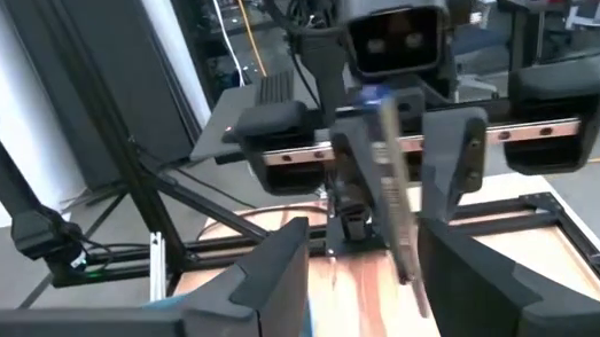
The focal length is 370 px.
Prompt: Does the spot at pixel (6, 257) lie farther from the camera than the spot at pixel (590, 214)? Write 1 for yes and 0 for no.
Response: 1

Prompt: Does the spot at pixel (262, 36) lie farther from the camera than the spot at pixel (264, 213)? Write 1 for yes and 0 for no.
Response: 1

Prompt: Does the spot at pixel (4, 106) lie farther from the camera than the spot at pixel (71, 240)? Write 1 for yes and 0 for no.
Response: 1

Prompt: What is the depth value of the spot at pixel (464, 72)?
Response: Its depth is about 3.45 m.

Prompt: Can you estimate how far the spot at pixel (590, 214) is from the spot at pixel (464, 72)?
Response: I get 2.02 m.

